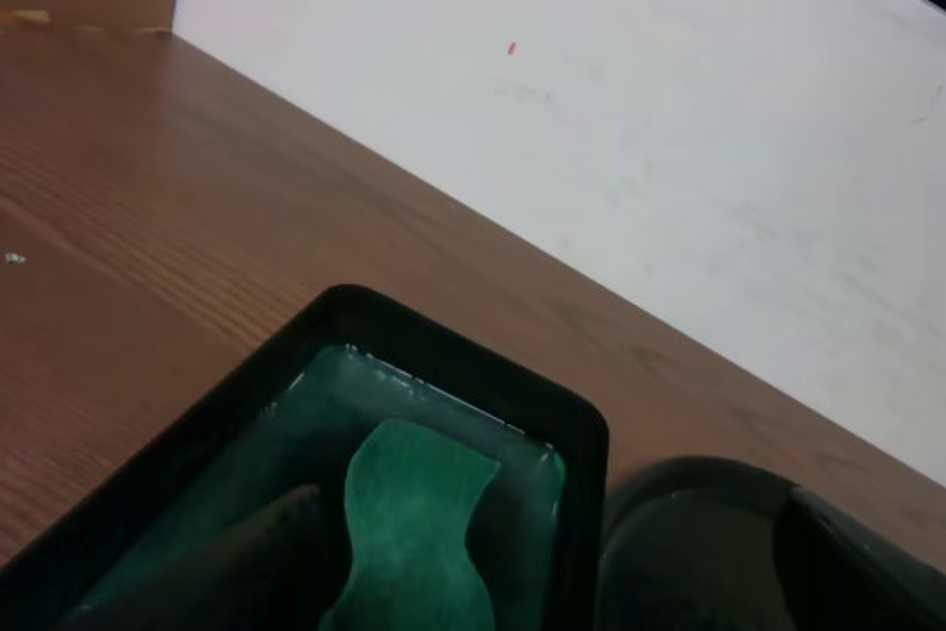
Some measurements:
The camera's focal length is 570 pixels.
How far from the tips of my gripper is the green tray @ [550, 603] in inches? 8.7
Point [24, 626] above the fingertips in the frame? no
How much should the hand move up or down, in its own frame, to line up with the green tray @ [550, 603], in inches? down 7.2
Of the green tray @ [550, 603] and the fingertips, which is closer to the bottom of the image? the green tray @ [550, 603]
